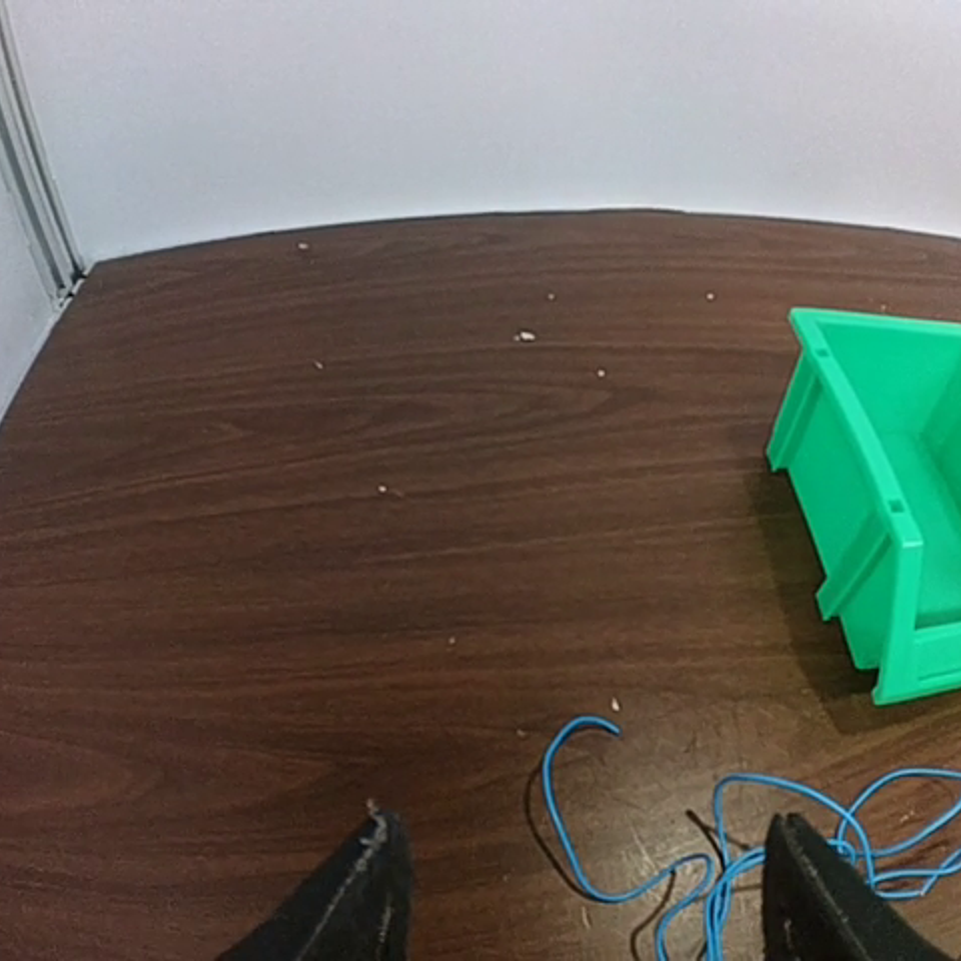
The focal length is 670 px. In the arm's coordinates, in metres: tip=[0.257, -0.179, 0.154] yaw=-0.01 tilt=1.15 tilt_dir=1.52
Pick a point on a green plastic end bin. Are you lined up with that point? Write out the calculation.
Green plastic end bin: at (959, 531)
Where the gripper would land if it went straight down: (549, 930)
Offset right in the image ≈ 0.215 m
Offset up in the image ≈ 0.182 m
Image right, in the arm's axes = (cos(yaw), sin(yaw)) = (cos(-0.01), sin(-0.01)) = (1.000, -0.010)
Image up, in the arm's axes = (-sin(yaw), cos(yaw)) = (0.010, 1.000)
Move = offset right × image right + offset up × image up = 0.215 × (1.000, -0.010) + 0.182 × (0.010, 1.000) = (0.217, 0.180) m
Goal = tip + move = (0.257, -0.179) + (0.217, 0.180) = (0.474, 0.001) m
Distance to move = √(0.217² + 0.180²) = 0.282 m
Lined up (within 0.02 m)? 0.282 ≥ 0.02, so no
